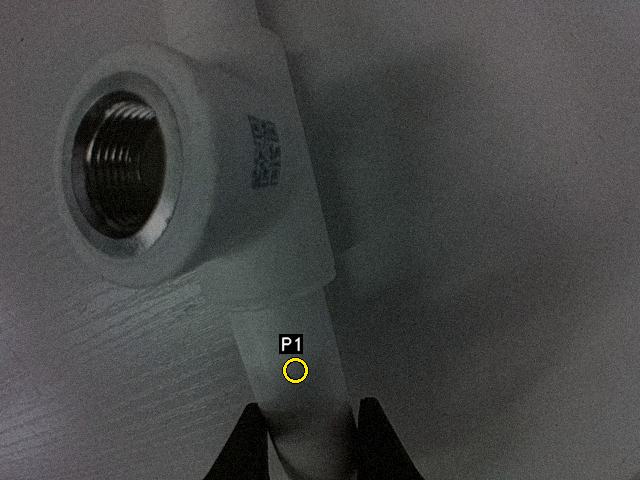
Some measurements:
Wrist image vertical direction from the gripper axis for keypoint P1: up
